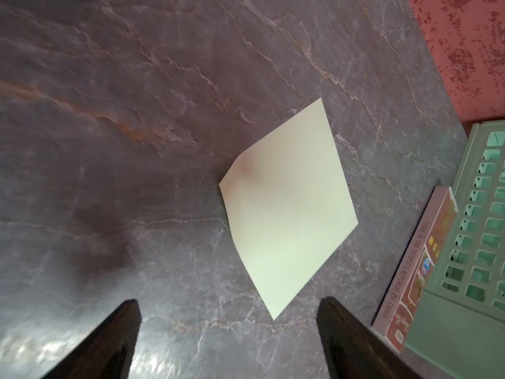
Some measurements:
### what's the forward distance to the paper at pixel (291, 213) from the fingertips along the approach axis
I need it in mm. Answer in JSON.
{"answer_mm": 76}

### Across and up/down, how far is the red box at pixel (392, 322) from where the TCP is pointing? I need it in mm. Answer in JSON. Count left and down as positive.
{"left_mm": -173, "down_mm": 133}

### Side offset from my fingertips to the paper? I need it in mm. Answer in JSON. Use signs: + is left.
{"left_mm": -48}

### Along the approach vector, what's the offset from the TCP to the red box? I need it in mm. Answer in JSON.
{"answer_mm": 78}

